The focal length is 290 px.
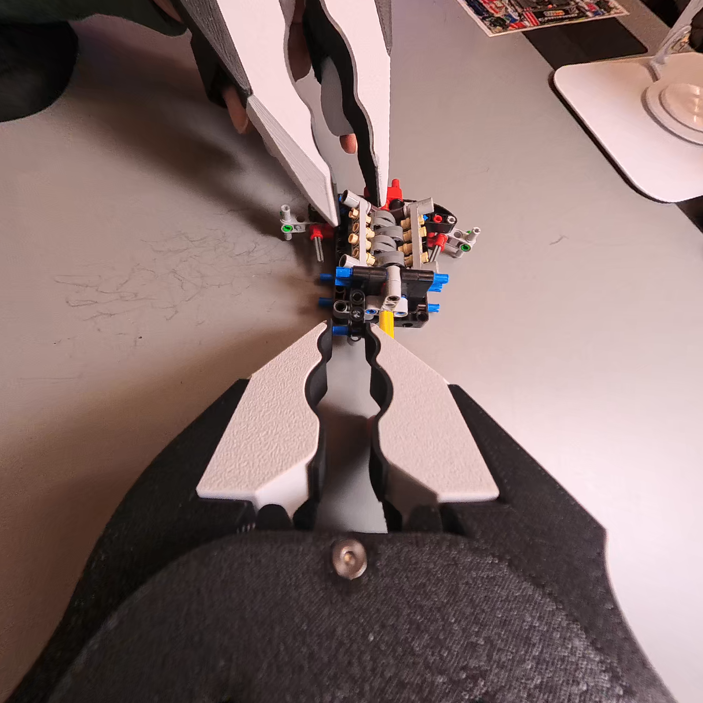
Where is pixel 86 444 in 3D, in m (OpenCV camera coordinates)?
(-0.124, 0.044, 0.138)

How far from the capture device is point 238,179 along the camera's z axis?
0.199 m

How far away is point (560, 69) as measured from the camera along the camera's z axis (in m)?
0.278

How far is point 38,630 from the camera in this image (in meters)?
0.115

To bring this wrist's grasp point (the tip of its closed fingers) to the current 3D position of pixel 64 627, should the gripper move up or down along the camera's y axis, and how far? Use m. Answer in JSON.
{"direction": "down", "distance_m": 0.057}

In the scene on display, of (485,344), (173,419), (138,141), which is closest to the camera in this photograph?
(173,419)

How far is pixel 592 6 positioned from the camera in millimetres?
334

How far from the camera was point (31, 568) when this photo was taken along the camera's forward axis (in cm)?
12.1

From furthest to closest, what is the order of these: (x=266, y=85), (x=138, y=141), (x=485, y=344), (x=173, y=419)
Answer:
(x=138, y=141)
(x=485, y=344)
(x=173, y=419)
(x=266, y=85)

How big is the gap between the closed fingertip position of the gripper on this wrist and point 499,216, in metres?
0.150

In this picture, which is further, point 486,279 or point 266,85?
point 486,279

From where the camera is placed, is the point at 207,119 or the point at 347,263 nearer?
the point at 347,263

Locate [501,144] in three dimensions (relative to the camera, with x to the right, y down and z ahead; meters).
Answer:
(0.122, -0.169, 0.241)

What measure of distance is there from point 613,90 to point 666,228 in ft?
0.513

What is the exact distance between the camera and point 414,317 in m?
0.161

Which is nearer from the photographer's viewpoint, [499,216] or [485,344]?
[485,344]

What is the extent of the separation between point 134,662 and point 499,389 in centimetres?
17.6

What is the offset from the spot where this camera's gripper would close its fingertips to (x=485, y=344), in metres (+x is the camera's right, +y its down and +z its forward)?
(0.081, 0.010, 0.026)

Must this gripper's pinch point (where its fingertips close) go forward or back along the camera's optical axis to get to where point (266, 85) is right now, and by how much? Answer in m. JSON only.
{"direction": "back", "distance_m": 0.027}

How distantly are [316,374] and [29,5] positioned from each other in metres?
0.269

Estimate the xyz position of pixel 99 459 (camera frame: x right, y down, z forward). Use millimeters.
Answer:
(-117, 50, 137)

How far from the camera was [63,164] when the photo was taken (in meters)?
0.188

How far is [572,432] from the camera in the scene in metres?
0.167

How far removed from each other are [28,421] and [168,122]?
20.9 centimetres

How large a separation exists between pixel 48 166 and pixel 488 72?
1.173ft

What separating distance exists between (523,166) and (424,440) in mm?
262

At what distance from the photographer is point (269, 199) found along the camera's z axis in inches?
7.76
